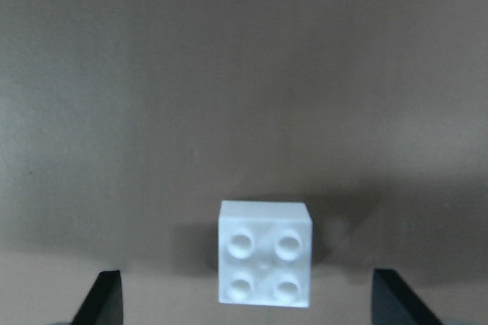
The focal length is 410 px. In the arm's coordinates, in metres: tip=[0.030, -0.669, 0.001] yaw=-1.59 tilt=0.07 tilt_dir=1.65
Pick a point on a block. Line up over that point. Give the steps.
Block: pixel (264, 236)
Going straight down, the gripper lands at: (248, 276)
Gap right in the image ≈ 0.006 m
Gap up in the image ≈ 0.023 m
Image right, in the arm's axes = (cos(yaw), sin(yaw)) = (cos(-1.59), sin(-1.59)) = (-0.019, -1.000)
Image up, in the arm's axes = (-sin(yaw), cos(yaw)) = (1.000, -0.019)
Move = gap right × image right + gap up × image up = 0.006 × (-0.019, -1.000) + 0.023 × (1.000, -0.019) = (0.023, -0.006) m
Goal = tip + move = (0.030, -0.669) + (0.023, -0.006) = (0.053, -0.675) m
Length of the move = √(0.023² + (-0.006)²) = 0.024 m
Lined up to begin with (within 0.02 m)? 0.024 ≥ 0.02, so no
